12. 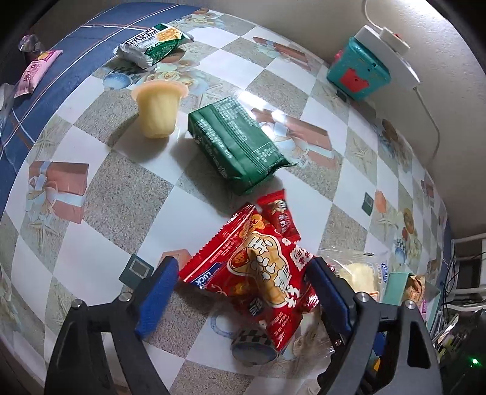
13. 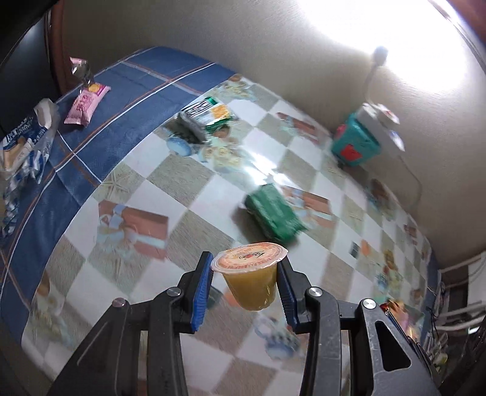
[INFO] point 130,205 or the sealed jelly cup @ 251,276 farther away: Point 130,205.
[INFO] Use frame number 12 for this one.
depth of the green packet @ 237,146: 125 millimeters.
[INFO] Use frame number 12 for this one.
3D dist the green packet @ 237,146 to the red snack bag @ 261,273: 85 millimeters.
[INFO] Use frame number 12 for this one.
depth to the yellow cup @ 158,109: 109 millimeters.
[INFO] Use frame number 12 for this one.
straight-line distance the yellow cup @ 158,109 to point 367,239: 239 millimeters.
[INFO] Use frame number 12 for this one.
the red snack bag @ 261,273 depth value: 101 millimeters.
